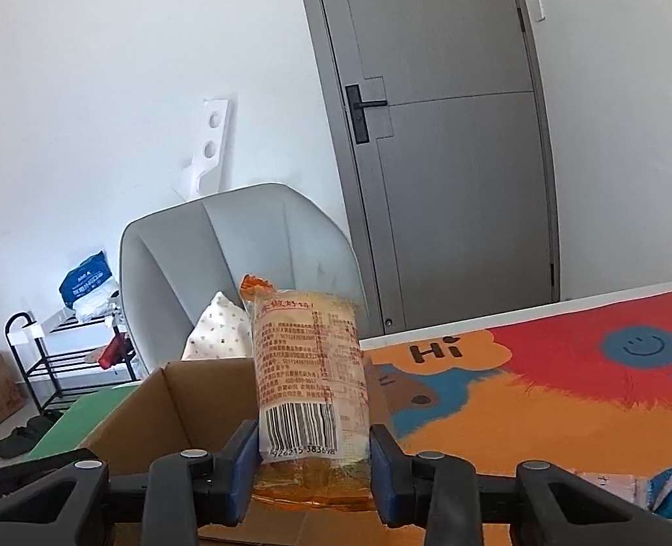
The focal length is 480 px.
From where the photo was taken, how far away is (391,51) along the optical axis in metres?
1.712

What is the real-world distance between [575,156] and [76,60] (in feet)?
6.560

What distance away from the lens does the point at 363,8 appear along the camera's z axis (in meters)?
1.662

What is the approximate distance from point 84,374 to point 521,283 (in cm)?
201.7

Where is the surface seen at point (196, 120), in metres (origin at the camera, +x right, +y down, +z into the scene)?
(-0.537, -0.606, 1.784)

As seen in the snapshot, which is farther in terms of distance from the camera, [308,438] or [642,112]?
[642,112]

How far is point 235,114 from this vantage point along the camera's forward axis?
1.780 m

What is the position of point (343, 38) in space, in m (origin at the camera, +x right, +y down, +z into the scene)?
(0.035, -0.891, 1.697)

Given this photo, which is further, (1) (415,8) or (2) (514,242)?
(2) (514,242)

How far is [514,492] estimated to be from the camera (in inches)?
3.31

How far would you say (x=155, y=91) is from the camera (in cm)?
174.9

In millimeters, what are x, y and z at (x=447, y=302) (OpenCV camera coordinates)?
(465, 120, 1997)

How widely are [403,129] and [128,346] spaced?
140.9 centimetres

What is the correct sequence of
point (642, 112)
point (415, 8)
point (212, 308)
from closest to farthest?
point (212, 308) < point (642, 112) < point (415, 8)

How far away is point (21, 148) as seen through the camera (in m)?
1.797

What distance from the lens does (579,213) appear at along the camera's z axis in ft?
5.367

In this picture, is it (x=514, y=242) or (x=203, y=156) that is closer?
(x=203, y=156)

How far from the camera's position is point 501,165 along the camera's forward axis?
183.1 cm

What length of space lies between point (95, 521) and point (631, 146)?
148.6 cm

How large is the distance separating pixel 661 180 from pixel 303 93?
1275 millimetres

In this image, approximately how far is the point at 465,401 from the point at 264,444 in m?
0.305

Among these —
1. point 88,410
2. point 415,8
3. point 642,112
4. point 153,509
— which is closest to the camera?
point 153,509

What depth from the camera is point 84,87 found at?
1734 mm
